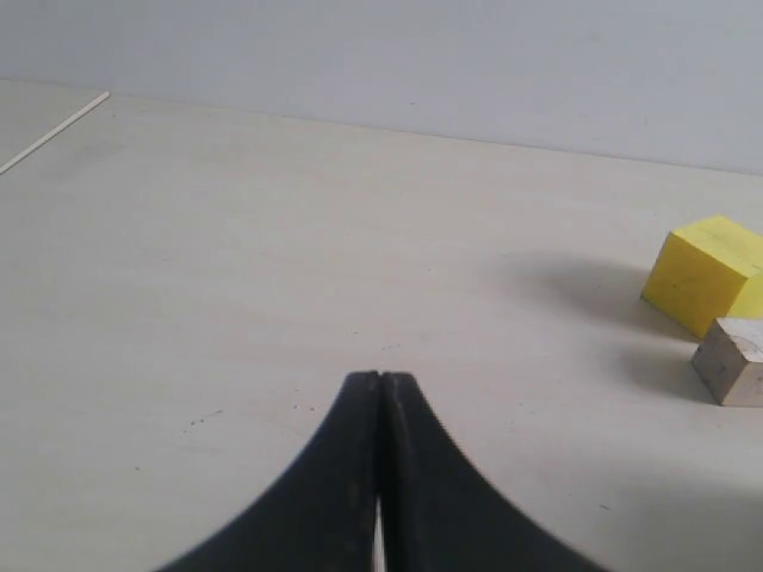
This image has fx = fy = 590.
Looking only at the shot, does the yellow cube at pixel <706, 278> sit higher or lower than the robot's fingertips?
higher
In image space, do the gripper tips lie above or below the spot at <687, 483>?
above
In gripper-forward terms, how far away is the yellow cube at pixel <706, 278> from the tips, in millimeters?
267 mm
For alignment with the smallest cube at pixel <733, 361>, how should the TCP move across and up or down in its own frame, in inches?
right: 8.2 in, down: 4.3 in
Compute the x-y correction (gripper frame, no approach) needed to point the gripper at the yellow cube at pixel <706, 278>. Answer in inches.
right: 8.6 in, down: 3.1 in
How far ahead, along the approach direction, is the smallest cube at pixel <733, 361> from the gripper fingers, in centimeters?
20.8 cm
